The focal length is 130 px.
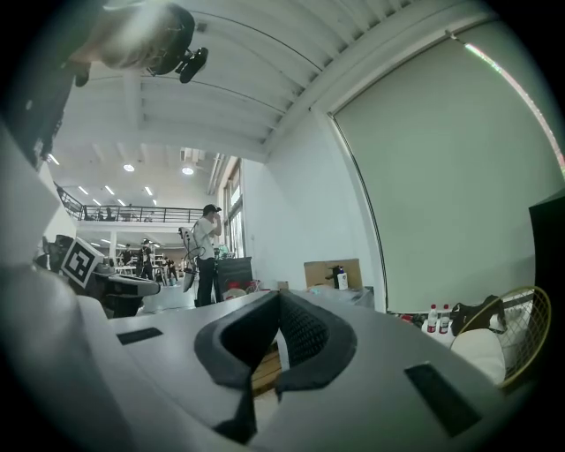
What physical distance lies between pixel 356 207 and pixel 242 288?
1.660 metres

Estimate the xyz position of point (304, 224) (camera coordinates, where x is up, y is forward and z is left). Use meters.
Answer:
(-0.021, 1.417, -0.246)

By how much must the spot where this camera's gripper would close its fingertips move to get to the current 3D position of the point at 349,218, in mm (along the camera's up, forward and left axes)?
(86, 884, -544)

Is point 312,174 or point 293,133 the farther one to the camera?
point 293,133

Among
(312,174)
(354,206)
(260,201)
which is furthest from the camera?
(260,201)

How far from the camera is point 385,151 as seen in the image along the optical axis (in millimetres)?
851

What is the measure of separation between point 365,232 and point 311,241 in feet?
1.867

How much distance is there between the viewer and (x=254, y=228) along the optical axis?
8.150ft

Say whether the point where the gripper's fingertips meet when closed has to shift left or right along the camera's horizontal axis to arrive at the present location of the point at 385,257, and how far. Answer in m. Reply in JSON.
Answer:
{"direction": "right", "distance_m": 0.824}

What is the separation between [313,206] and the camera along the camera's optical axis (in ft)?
4.274

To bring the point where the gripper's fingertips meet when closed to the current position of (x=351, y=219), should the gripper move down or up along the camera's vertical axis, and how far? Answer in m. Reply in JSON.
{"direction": "up", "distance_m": 0.079}

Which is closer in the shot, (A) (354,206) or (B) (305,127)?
(A) (354,206)

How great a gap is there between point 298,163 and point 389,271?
1.397 metres

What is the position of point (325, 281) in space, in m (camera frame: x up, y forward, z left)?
(-0.531, 1.126, -0.401)

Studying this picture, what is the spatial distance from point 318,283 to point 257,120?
207.4cm

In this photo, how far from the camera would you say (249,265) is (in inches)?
74.18

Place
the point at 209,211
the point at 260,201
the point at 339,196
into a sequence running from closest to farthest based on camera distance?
the point at 339,196 → the point at 209,211 → the point at 260,201

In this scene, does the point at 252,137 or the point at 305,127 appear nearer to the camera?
the point at 305,127

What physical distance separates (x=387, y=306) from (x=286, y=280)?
1.170 meters

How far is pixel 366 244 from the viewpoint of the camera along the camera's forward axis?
2.787 ft

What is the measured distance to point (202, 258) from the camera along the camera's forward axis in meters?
1.621

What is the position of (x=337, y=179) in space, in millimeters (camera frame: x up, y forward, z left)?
(371, 1074, -486)

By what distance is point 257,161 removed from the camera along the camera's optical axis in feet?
6.667

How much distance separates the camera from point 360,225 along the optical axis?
0.892 meters

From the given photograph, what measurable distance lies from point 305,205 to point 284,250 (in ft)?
2.135

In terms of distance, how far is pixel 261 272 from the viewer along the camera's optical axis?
7.431 feet

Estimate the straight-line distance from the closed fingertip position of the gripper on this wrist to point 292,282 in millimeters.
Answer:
1599
